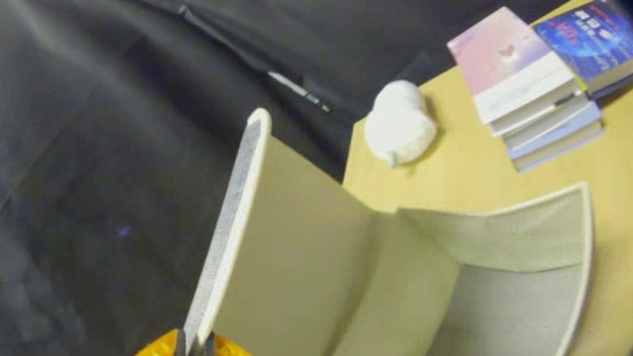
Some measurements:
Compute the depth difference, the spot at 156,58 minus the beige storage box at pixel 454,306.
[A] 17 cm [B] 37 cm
[B]
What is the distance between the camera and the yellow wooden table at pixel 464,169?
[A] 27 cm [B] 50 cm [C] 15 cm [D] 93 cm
[B]
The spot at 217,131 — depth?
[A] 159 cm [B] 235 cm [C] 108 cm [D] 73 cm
[D]
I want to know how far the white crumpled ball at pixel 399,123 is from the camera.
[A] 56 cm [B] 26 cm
[A]
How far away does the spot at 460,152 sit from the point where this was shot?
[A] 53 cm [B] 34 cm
[A]
